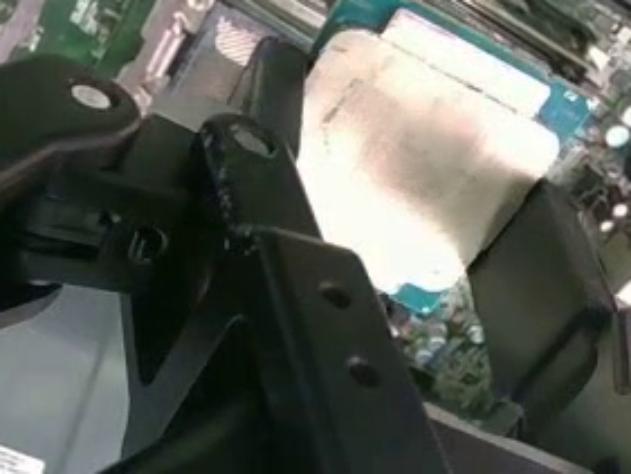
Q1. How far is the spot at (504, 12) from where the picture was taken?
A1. 289 mm

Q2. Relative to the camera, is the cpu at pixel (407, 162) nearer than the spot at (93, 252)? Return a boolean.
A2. false

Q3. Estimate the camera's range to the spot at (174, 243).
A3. 112 mm

